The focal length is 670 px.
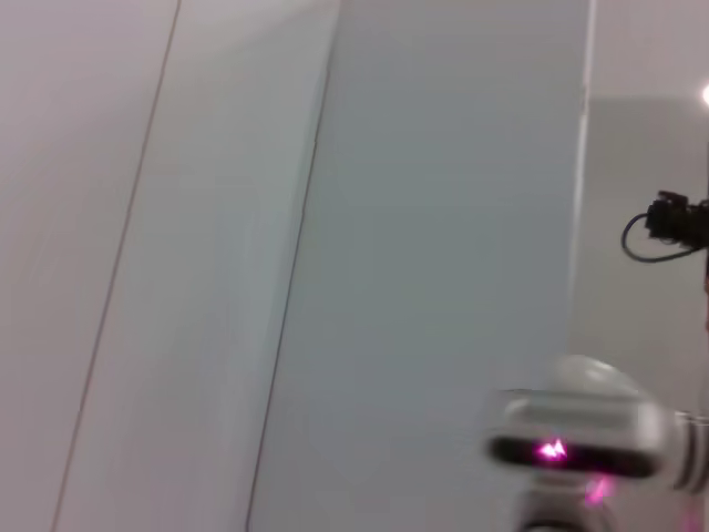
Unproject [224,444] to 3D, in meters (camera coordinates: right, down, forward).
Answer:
(-0.152, 0.218, 0.840)

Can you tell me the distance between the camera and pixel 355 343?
0.942 meters

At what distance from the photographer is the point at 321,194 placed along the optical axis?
1012 millimetres

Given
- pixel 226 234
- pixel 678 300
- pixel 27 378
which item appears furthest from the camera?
pixel 678 300

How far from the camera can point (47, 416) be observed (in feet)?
1.802

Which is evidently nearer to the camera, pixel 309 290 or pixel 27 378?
pixel 27 378

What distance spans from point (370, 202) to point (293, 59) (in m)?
0.228

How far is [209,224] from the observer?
2.520 feet

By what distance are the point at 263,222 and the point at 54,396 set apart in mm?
400

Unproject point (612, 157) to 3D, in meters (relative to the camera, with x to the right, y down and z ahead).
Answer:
(0.667, -0.280, 1.714)

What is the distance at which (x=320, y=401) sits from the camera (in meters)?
0.933

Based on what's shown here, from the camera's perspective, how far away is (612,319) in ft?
5.310

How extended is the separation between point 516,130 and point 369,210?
23.7cm

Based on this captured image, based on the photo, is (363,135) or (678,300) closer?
(363,135)

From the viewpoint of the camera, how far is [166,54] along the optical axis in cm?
67.0

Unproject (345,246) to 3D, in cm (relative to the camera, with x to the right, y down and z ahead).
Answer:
(-0.3, -3.3, 98.2)

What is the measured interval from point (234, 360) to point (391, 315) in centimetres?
22.9

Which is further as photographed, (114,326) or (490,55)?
(490,55)

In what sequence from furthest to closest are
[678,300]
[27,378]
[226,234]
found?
[678,300] > [226,234] > [27,378]

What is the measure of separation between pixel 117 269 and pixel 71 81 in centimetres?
16.8

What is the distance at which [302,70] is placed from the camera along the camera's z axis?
97.9cm

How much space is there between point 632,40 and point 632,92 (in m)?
0.153

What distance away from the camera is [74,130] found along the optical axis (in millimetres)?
556
